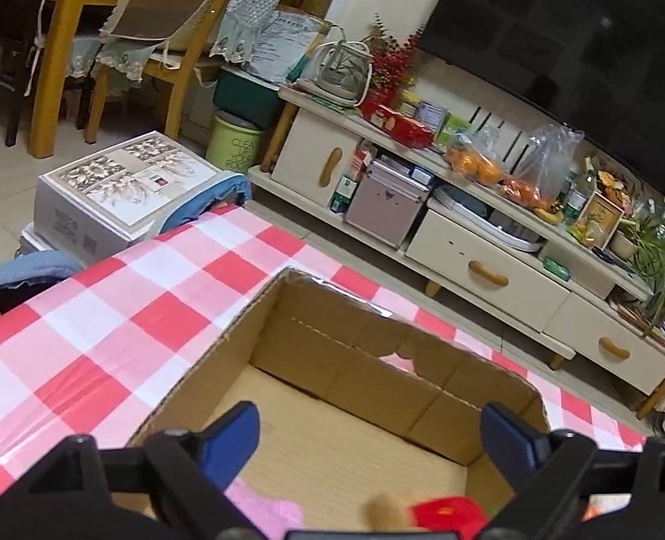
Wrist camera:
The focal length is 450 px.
What is the true 3D distance from the checked cloth located at 75,328 to the box located at 315,364?
roughly 0.18 m
What is the true 3D distance from the spot at 334,241 to the spot at 540,187?
roughly 0.68 m
What is the true 3D distance from the spot at 489,0 to the spot at 644,277?
roughly 1.05 m
What is the true 3D distance from the spot at 646,166 to the spot at 220,11?
roughly 1.45 m
Do you think the checked cloth located at 75,328 or the spot at 220,11 is closer to the camera?
the checked cloth located at 75,328
Estimate the extra distance from the camera to the spot at 334,241 compared with the box located at 315,364.
roughly 1.15 m
Need depth of the spot at 489,0 from the camera.
roughly 1.22 m
